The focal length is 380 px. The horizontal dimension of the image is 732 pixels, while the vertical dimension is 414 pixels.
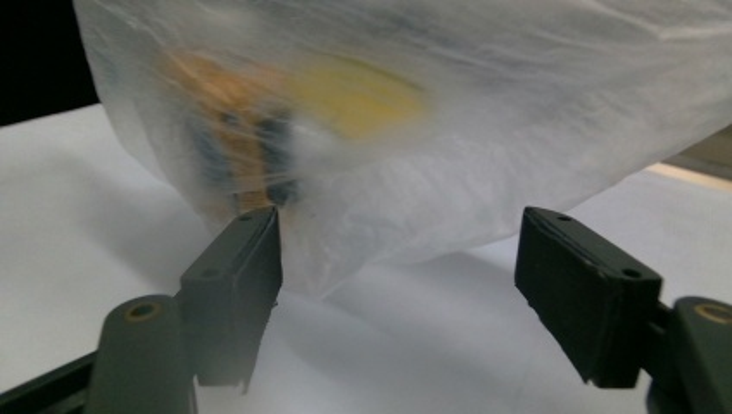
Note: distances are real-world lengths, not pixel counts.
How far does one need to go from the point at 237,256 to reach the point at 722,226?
404mm

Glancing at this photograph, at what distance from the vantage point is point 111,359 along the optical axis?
0.173 ft

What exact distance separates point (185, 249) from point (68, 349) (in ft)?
0.316

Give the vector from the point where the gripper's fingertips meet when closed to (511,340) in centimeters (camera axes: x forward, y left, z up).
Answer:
(11.5, -8.0, -7.5)

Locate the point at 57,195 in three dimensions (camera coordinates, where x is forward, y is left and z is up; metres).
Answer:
(0.362, 0.299, 0.010)

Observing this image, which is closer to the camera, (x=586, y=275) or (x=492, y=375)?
(x=586, y=275)

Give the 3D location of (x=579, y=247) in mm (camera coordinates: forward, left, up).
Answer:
(73, -42, -8)

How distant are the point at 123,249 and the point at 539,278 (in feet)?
1.041

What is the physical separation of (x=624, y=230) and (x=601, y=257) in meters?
0.299

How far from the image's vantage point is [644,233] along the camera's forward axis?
0.308 m

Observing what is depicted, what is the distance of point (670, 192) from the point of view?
35.6 cm

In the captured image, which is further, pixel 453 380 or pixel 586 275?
pixel 453 380

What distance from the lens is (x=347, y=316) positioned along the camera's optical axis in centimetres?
24.3

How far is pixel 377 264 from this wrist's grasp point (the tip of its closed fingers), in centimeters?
17.2

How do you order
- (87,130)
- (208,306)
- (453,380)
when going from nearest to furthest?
(208,306) → (453,380) → (87,130)

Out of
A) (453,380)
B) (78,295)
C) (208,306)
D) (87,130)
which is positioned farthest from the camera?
(87,130)

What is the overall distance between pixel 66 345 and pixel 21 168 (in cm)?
29.0

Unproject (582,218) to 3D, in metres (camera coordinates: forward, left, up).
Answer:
(0.326, -0.190, -0.010)

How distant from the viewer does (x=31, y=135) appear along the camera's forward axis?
471 mm

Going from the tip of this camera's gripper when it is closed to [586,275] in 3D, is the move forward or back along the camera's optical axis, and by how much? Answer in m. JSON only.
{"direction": "back", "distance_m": 0.044}

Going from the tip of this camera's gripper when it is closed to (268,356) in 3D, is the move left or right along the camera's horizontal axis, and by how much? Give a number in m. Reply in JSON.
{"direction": "left", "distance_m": 0.066}

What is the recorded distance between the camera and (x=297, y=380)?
20.9 centimetres

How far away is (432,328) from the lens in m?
0.235

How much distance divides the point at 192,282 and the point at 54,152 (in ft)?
1.645

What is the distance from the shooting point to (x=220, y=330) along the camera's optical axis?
0.068 m

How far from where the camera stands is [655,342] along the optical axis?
6.1cm
